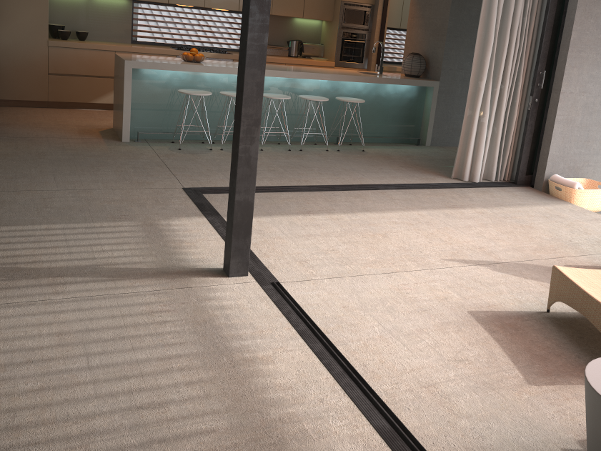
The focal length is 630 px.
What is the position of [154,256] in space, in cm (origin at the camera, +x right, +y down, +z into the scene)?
(-92, 19, 404)

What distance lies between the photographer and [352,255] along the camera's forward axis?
444 cm

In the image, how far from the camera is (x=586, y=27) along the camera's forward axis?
631 cm

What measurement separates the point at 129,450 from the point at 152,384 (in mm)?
417

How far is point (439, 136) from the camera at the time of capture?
28.4 ft

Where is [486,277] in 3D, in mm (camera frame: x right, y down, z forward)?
(1258, 352, 4278)

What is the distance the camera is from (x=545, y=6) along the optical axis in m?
6.46

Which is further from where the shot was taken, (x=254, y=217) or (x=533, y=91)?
(x=533, y=91)

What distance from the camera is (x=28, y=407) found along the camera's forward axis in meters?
2.54

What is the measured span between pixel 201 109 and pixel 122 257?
148 inches

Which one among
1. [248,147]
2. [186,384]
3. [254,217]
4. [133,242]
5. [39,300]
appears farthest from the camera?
[254,217]

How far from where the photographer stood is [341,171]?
6.72 meters

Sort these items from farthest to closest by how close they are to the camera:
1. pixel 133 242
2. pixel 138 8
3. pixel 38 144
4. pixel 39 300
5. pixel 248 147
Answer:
pixel 138 8, pixel 38 144, pixel 133 242, pixel 248 147, pixel 39 300

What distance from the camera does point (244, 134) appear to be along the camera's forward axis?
357 centimetres

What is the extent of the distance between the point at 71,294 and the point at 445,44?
20.9 ft

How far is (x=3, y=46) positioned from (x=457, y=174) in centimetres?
590

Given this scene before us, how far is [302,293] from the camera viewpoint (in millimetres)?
3776

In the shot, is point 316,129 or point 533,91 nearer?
point 533,91

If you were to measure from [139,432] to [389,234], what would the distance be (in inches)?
114

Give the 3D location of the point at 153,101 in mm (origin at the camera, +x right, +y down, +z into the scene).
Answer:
(-1676, -1416, 7163)

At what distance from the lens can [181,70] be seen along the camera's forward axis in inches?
275

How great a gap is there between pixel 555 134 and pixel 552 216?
1.20m

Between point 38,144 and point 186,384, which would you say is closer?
point 186,384
